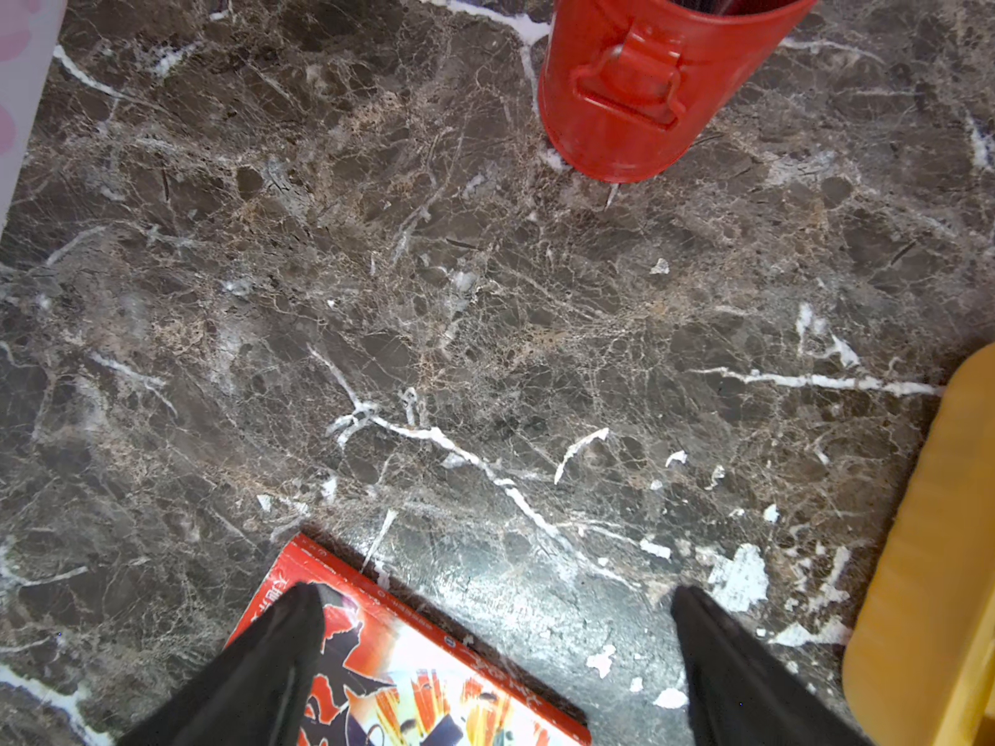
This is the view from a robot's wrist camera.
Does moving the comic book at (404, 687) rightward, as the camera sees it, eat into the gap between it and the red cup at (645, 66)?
Yes.
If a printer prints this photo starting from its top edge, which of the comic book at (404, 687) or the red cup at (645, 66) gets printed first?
The red cup.
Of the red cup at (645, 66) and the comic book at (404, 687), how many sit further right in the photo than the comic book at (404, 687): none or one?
One.
